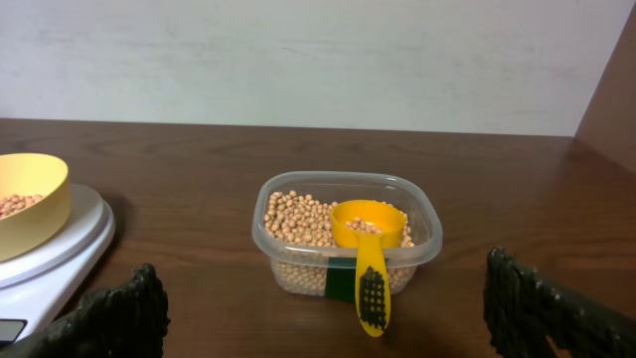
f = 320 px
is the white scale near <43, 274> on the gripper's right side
Nope
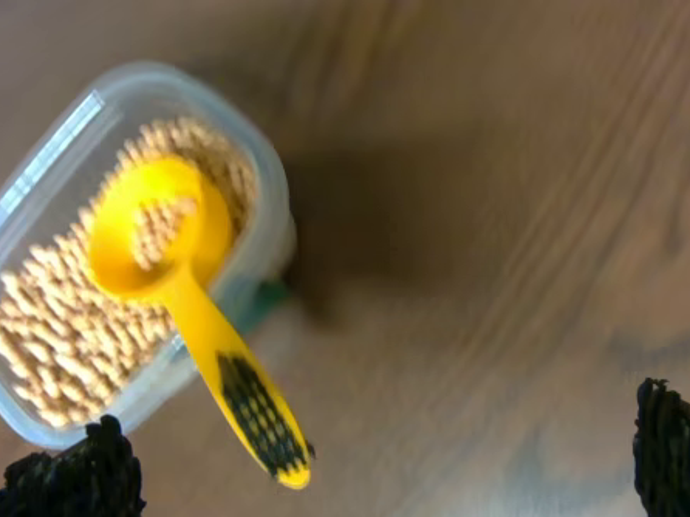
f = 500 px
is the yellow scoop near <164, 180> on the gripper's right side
Nope
